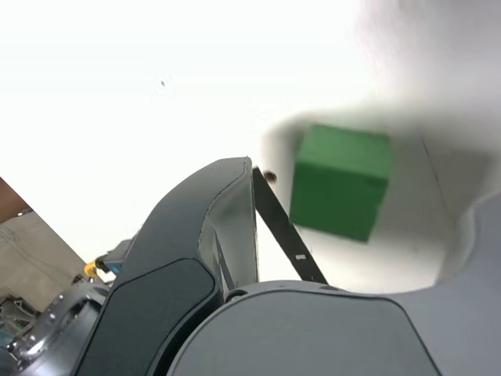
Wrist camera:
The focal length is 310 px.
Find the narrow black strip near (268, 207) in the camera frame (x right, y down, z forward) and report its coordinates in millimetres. 14, 13, 211
